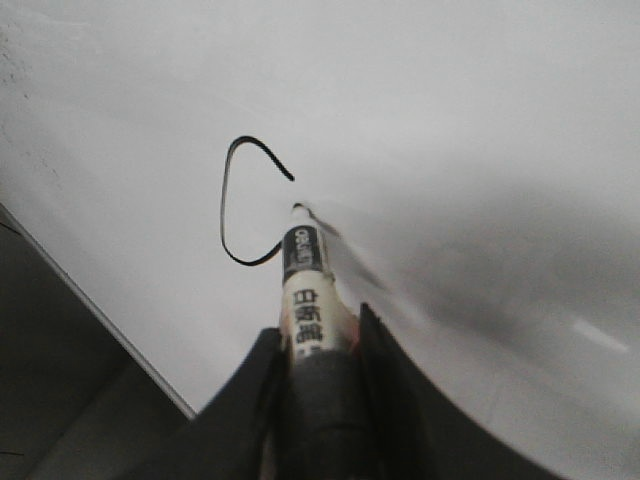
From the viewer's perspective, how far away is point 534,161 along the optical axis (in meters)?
0.124

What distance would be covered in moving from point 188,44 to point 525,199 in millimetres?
145

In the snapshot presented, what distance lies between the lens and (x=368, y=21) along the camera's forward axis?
5.47 inches

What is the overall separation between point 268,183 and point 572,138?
0.121 metres

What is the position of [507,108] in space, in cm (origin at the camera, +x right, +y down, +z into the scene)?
(4.7, -3.0, 12.3)

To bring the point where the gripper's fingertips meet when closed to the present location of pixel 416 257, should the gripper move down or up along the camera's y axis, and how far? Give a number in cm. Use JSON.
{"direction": "up", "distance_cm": 2.2}

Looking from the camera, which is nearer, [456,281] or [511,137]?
[511,137]

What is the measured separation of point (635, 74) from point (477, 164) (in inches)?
1.65

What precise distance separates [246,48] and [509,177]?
10.4cm

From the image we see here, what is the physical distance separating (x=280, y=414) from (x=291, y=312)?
0.163 feet

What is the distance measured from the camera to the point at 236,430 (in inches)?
2.87

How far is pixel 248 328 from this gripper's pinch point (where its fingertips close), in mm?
174

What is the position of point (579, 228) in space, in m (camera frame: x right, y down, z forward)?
(0.066, 0.000, 0.124)

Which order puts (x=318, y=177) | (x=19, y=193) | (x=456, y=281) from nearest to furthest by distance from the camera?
(x=456, y=281)
(x=318, y=177)
(x=19, y=193)

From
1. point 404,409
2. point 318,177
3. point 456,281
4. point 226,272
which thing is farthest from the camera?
point 226,272

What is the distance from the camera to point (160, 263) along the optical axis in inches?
13.20

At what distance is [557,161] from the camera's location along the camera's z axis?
121 millimetres

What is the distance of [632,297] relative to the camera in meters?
0.123

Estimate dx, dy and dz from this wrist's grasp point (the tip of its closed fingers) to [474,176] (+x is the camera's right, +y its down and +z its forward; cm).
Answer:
(4.1, -4.6, 2.1)

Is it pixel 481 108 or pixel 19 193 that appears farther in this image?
pixel 19 193

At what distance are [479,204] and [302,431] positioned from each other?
0.091 m

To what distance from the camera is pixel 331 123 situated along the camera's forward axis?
0.166 m

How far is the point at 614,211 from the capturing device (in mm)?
117

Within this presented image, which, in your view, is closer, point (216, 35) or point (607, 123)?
point (607, 123)

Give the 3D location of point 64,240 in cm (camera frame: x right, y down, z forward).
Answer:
(-25.0, 1.2, 49.2)

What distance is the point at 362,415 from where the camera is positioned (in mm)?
76

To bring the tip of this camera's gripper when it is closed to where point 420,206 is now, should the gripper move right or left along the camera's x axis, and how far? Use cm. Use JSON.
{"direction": "right", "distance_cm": 3.0}
